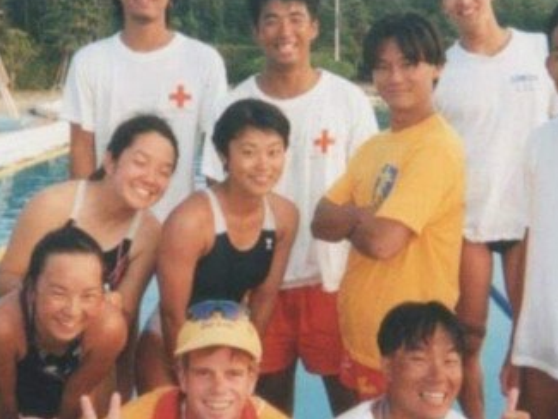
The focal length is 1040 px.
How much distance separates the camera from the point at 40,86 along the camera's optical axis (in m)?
42.6

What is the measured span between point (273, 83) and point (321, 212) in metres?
0.63

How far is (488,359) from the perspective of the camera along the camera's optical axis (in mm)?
6161

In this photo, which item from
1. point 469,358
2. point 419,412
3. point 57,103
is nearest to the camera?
point 419,412

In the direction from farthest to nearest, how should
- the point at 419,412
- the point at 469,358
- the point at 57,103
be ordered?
the point at 57,103
the point at 469,358
the point at 419,412

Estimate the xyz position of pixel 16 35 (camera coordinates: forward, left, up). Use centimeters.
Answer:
(4048, 1010, 669)

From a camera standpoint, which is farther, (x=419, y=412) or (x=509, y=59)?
(x=509, y=59)

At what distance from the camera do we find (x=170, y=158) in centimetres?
326

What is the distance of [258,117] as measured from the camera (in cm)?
313

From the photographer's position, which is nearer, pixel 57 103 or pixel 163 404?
pixel 163 404

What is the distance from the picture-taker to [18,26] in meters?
49.4

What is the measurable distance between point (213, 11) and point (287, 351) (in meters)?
46.4

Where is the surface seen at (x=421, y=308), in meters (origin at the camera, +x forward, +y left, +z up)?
(2.61, -0.36, -0.25)

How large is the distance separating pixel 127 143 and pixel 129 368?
807 mm

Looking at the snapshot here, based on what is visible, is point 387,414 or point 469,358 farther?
point 469,358

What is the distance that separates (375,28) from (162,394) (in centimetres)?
128

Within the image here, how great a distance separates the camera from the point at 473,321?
3449mm

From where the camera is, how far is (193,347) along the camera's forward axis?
2530mm

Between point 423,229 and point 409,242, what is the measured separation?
0.06 m

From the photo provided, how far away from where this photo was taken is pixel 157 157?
321 cm

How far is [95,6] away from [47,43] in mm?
2784

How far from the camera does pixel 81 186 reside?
3.34 metres

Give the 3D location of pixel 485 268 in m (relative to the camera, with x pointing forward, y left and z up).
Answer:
(3.51, -0.70, -0.20)
